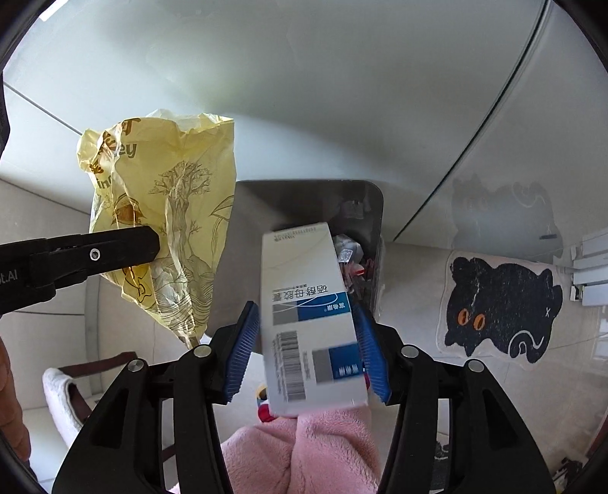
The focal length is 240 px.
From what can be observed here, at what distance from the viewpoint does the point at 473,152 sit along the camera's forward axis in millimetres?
141

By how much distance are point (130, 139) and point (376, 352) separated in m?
0.142

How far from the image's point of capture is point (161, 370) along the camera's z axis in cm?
6.1

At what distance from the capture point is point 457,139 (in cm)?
13.3

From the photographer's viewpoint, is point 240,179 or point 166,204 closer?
point 166,204

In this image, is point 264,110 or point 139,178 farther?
point 264,110

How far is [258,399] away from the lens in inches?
21.56

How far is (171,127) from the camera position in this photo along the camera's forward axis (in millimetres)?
92

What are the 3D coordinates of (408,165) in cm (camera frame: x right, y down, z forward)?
(9.5, -7.4, 19.1)

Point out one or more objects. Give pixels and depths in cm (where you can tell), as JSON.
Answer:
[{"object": "white slipper", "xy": [64, 396]}, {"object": "black cat-shaped mat", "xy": [503, 304]}, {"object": "bag", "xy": [171, 212], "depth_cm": 9.7}, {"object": "grey trash bin", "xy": [266, 212], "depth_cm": 33.9}]

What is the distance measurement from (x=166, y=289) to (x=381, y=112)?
169 mm

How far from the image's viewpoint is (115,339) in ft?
2.432

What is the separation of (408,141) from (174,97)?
181mm

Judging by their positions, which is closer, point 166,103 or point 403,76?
point 403,76

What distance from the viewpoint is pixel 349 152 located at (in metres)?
0.190

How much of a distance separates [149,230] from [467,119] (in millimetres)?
198

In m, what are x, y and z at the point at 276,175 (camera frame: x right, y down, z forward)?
(-0.031, -0.081, 0.255)

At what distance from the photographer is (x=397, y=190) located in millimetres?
247
